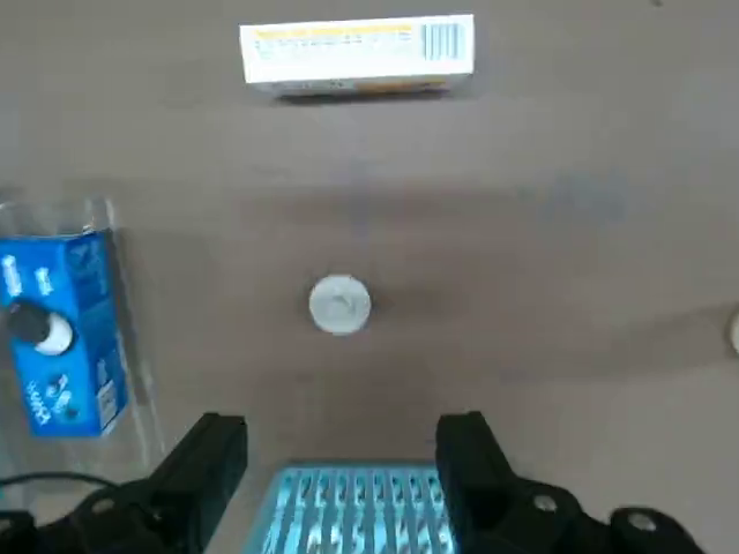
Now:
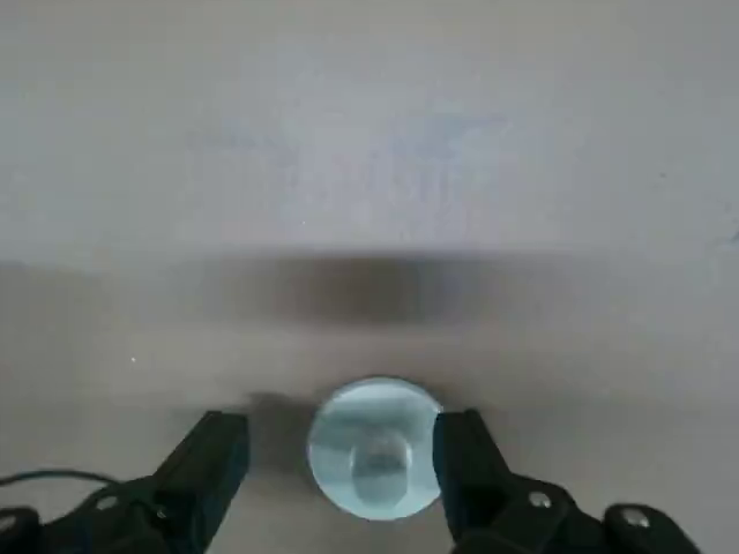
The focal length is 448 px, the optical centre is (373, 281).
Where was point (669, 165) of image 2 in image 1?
[458, 181]
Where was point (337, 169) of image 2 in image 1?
[317, 186]
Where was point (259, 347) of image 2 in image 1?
[287, 263]
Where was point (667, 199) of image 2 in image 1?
[458, 195]
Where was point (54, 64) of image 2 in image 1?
[191, 143]
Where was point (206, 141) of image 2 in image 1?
[259, 175]
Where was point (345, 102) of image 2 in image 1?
[319, 157]
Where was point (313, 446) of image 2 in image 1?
[312, 304]
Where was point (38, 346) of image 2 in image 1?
[190, 266]
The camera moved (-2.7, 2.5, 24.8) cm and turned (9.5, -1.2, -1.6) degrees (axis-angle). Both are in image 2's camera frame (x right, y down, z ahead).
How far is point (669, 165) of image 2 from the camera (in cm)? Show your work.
Match in image 1: (458, 181)
Lens distortion: small
With the camera's turn undone = (458, 181) rotated by (-9.5, 1.2, 1.6) degrees = (467, 259)
Shift in x = 467 - 669 = -202 px
Pixels from centre = 467 - 373 = 94 px
Depth = (focal length * move right - pixels from centre * move ahead) / shift = (448 * (-2.7) - 94 * 24.8) / (-202) = (-1209.6 - 2331.2) / (-202) = -3540.8 / (-202) = 17.5 cm
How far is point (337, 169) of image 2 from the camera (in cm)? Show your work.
Match in image 1: (317, 186)
Lens distortion: small
With the camera's turn undone = (317, 186) rotated by (-9.5, 1.2, 1.6) degrees = (329, 260)
Shift in y = 260 - 169 = 91 px
Pixels from centre = 260 - 281 = -21 px
Depth = (focal length * move down - pixels from centre * move ahead) / shift = (448 * 2.5 - (-21) * 24.8) / 91 = (1120 - (-520.8)) / 91 = 1640.8 / 91 = 18.0 cm
